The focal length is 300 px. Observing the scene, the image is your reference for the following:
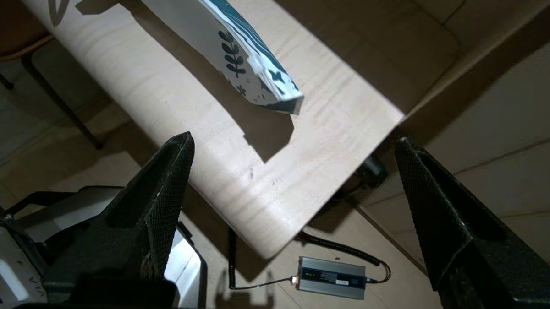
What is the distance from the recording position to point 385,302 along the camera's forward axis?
1.026 metres

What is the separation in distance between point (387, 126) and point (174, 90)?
231 mm

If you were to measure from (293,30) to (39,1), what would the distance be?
11.47 inches

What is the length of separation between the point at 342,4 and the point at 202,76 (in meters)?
0.202

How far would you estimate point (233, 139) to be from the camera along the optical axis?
294mm

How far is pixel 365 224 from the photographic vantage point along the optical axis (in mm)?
1109

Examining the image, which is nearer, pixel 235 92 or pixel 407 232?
pixel 235 92

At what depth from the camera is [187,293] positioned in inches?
28.32

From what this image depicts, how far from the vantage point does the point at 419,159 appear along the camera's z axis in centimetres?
10.4

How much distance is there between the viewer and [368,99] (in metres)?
0.330

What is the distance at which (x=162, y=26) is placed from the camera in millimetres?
326

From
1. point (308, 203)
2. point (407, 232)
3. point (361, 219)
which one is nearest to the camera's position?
point (308, 203)

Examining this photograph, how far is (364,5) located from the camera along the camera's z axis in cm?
37.5

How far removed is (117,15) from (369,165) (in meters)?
0.328

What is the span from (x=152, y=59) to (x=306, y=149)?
7.44 inches

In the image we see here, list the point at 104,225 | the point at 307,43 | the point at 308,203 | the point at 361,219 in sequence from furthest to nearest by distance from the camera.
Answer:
the point at 361,219, the point at 307,43, the point at 308,203, the point at 104,225

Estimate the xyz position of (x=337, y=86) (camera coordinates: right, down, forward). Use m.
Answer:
(0.069, -0.076, 0.330)

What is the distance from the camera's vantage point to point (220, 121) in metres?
0.298

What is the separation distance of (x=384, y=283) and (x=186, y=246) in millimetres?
718

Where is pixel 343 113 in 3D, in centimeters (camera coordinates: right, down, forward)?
(7.4, -4.4, 32.0)

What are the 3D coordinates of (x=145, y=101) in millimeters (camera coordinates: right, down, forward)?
(-133, -54, 300)

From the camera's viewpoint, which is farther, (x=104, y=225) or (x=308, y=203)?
(x=308, y=203)
